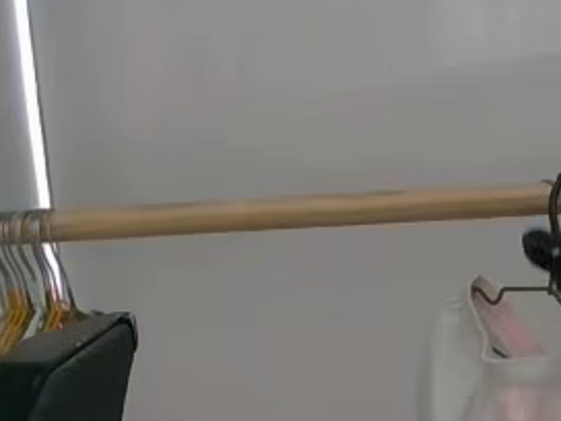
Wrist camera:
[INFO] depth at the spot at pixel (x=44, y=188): 136.2 cm.
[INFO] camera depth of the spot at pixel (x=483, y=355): 61.4 cm.
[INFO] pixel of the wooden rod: (x=285, y=213)
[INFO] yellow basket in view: NO.
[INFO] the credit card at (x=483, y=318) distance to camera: Credit card not visible.
